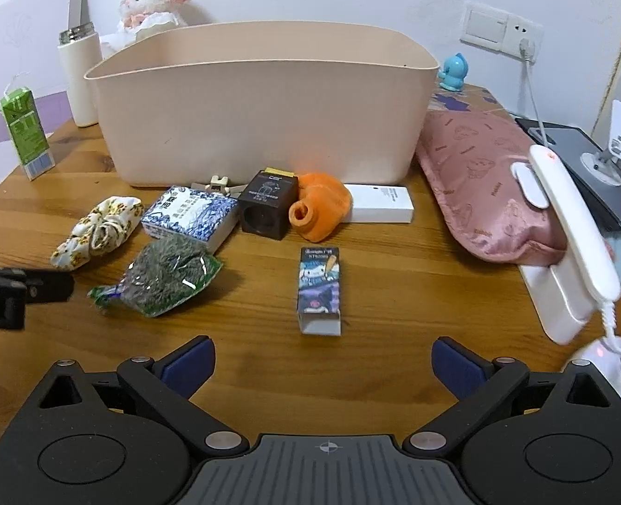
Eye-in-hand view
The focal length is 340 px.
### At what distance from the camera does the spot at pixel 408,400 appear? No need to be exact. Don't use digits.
One hundred seventy-one millimetres.

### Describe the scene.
A wooden table holds a mix of small boxes, a scrunchie, a bag of dark green flakes and an orange object in front of a large beige container. A pink patterned item and white devices sit on the right, near a wall outlet. Black gripper jaws with dark blue pads reach in from the bottom.

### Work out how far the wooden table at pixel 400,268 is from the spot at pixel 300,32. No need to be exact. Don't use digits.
Three hundred three millimetres.

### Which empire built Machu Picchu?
The Inca Empire

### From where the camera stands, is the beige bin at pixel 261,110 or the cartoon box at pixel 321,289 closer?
The cartoon box.

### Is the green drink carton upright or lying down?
Upright, leaning slightly

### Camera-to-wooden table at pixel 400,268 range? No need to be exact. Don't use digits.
Two hundred thirty-eight millimetres.

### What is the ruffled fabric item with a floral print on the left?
Scrunchie

